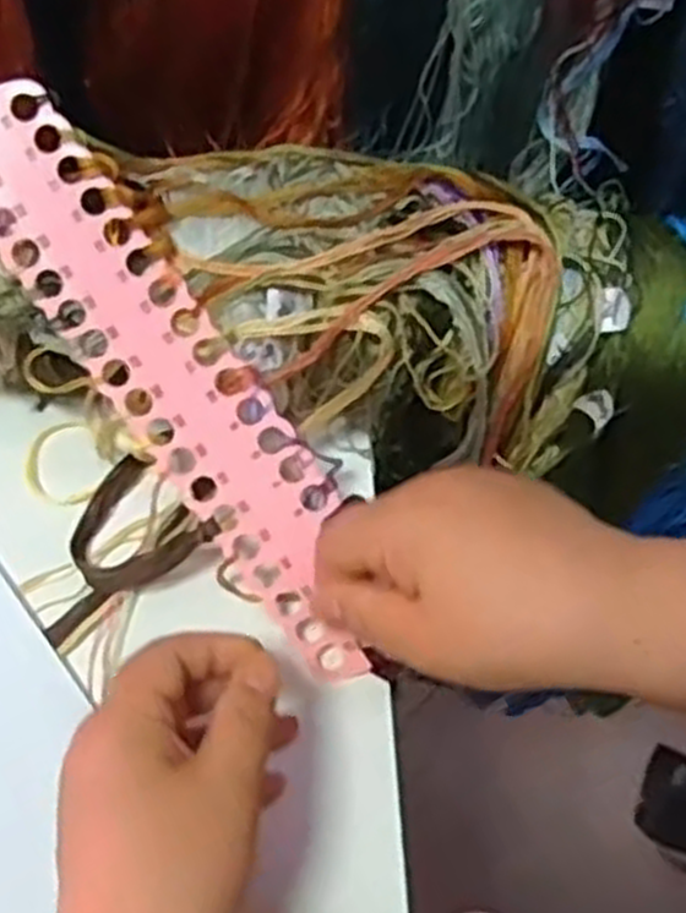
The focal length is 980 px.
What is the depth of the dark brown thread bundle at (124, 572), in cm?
44.6
